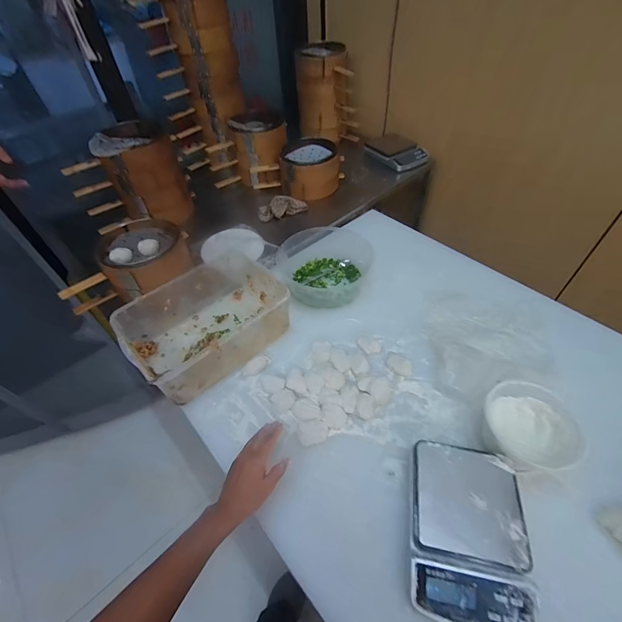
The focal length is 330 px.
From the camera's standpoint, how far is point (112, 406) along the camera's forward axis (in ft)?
5.237

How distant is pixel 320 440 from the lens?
1.907 feet

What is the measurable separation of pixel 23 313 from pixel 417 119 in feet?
6.267

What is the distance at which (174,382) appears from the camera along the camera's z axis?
1.902ft

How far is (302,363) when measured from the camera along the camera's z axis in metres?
0.685

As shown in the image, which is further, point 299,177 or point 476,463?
point 299,177

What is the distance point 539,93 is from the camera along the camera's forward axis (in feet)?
3.405

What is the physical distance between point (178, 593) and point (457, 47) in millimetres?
1550

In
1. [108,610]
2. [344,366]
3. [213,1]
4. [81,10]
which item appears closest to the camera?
[108,610]

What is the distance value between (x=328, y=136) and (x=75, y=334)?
158.9 cm

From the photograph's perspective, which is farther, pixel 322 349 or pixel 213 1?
pixel 213 1

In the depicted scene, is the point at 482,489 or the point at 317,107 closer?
the point at 482,489

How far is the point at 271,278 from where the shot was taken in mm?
720

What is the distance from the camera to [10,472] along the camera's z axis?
1486mm

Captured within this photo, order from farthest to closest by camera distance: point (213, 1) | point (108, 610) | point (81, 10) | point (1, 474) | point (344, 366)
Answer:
point (1, 474) → point (213, 1) → point (81, 10) → point (344, 366) → point (108, 610)

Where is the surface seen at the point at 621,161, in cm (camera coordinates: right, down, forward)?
(87.8, -42.1, 92.1)

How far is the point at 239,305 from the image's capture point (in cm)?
80.7

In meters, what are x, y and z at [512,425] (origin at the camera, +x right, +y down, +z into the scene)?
(0.365, 0.207, 0.590)

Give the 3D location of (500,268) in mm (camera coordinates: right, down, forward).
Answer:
(796, -179, 1372)

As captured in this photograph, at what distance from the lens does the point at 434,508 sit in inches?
18.85

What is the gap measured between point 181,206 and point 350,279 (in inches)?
23.16

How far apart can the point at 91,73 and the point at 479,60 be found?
1.247m

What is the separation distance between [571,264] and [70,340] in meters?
2.236
